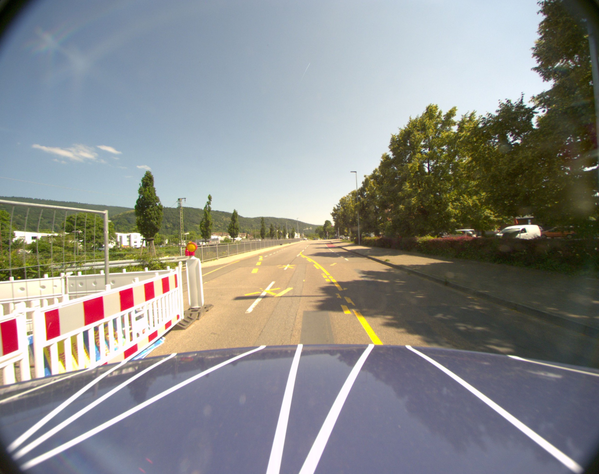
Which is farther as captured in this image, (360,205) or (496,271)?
(360,205)

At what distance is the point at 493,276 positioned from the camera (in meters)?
6.85

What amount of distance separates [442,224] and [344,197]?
3325 cm

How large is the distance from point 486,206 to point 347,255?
11011mm

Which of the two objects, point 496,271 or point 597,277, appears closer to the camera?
point 597,277

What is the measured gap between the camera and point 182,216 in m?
36.8

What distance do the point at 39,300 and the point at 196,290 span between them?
8.38ft

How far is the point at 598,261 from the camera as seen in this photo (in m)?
5.12

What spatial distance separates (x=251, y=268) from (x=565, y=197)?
43.2ft

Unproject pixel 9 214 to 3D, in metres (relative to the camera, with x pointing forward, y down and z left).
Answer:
(60.53, -7.05, 83.67)

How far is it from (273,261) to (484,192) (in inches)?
487

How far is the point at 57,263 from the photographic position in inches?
348

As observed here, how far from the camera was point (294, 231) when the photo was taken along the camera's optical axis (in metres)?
76.2

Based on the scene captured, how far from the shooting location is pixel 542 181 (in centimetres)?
596

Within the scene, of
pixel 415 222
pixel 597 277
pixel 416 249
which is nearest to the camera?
pixel 597 277

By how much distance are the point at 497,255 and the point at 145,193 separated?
17929 mm

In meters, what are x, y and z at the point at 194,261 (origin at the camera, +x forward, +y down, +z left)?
(14.44, 1.54, 7.29)

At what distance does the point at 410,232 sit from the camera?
1917 centimetres

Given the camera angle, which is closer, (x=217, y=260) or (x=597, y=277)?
(x=597, y=277)

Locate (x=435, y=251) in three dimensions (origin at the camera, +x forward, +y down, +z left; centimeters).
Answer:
(1166, 68, -746)

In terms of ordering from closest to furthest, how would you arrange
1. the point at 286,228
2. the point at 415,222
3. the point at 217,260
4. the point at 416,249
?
the point at 416,249 → the point at 415,222 → the point at 217,260 → the point at 286,228

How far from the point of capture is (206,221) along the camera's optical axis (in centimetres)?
2053

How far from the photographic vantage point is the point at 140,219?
12.7 metres
